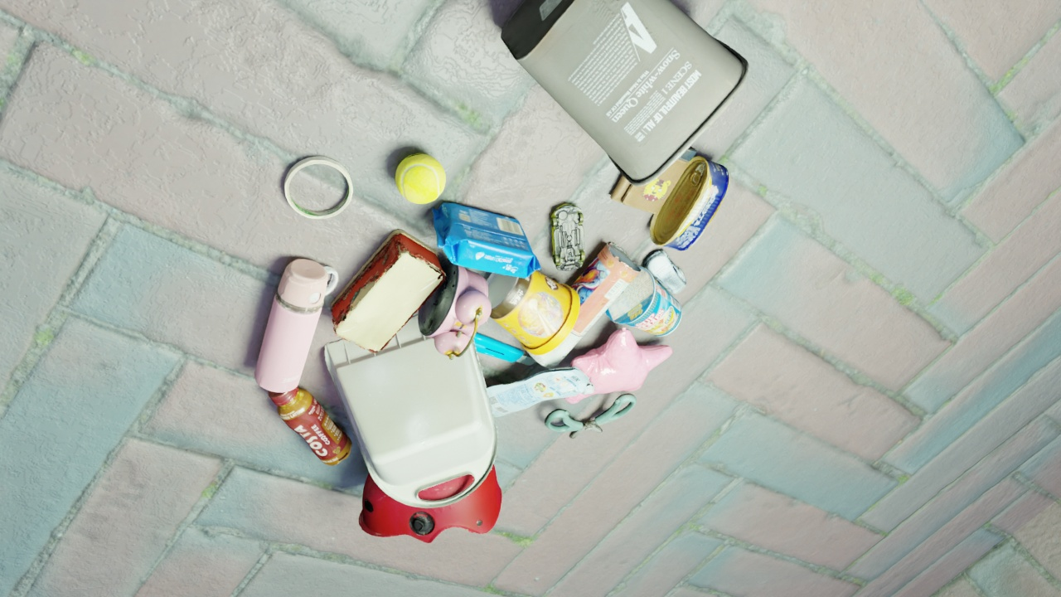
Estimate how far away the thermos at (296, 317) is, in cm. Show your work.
Edges: (316, 261), (267, 392)
Real size across the view ~ 19.8 cm
Apparent size = sqrt((316 - 267)**2 + (392 - 261)**2) = 140 px
Focal length ~ 760 px
Distance = focal length * real size / apparent size = 760 * 19.8 / 140 = 107.5 cm
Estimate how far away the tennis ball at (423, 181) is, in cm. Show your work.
Edges: (420, 152), (420, 204)
Real size across the view ~ 6.8 cm
Apparent size = 204 - 152 = 52 px
Distance = focal length * real size / apparent size = 760 * 6.8 / 52 = 99.4 cm
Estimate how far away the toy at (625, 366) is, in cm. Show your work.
Edges: (569, 403), (657, 345)
Real size across the view ~ 17.9 cm
Apparent size = sqrt((657 - 569)**2 + (403 - 345)**2) = 105 px
Distance = focal length * real size / apparent size = 760 * 17.9 / 105 = 129.6 cm
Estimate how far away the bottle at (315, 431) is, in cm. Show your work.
Edges: (269, 392), (337, 464)
Real size across the view ~ 15.5 cm
Apparent size = sqrt((337 - 269)**2 + (464 - 392)**2) = 99 px
Distance = focal length * real size / apparent size = 760 * 15.5 / 99 = 119.0 cm
